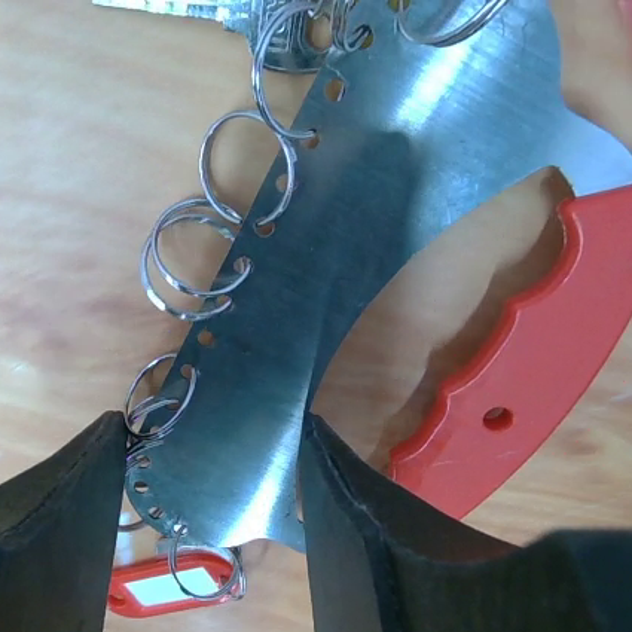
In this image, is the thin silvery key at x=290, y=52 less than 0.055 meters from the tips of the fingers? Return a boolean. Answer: False
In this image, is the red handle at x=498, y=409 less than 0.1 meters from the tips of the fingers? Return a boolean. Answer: True
